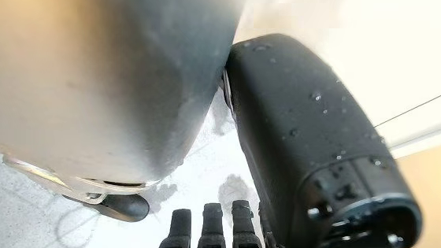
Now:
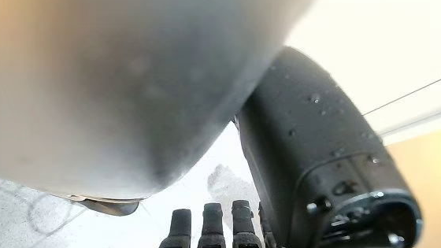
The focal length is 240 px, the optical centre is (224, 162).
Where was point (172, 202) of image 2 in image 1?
hidden
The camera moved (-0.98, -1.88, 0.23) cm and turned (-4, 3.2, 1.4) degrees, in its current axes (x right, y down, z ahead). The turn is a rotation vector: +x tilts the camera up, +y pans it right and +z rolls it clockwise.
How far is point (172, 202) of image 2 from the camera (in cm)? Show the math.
Same point in image 1: hidden, so can't triangulate
Depth: about 76.4 cm
